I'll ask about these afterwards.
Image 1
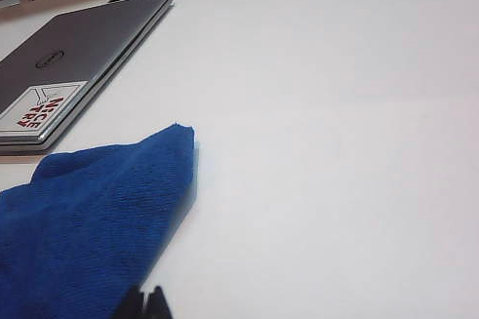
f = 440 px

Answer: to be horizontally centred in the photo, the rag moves right.
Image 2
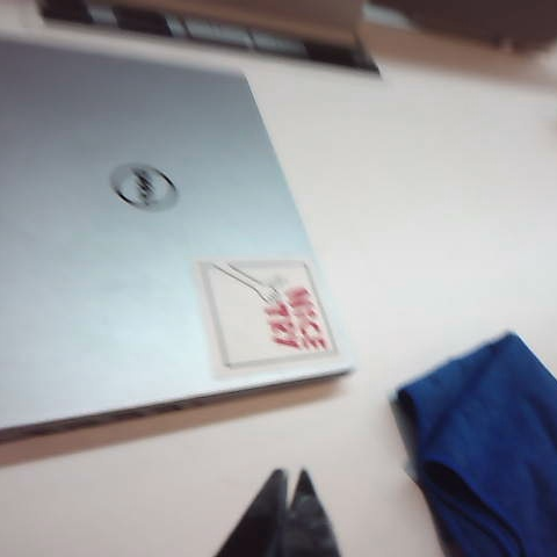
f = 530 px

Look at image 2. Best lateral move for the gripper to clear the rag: left.
